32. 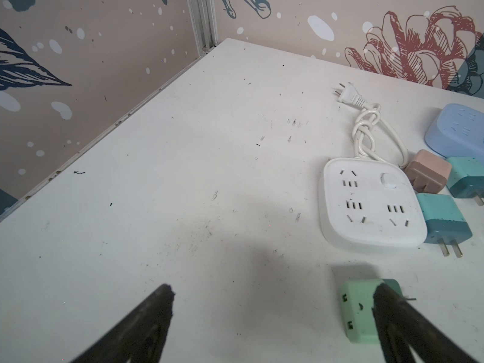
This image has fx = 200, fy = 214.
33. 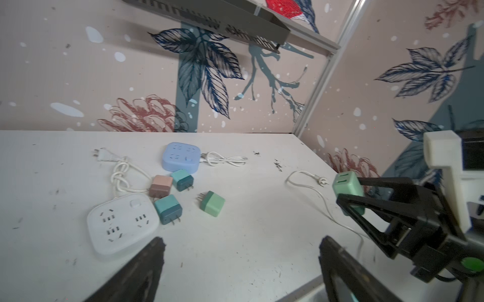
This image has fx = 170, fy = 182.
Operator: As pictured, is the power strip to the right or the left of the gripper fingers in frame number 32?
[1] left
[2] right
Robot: [2]
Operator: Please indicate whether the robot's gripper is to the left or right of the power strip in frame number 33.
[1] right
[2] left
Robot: [1]
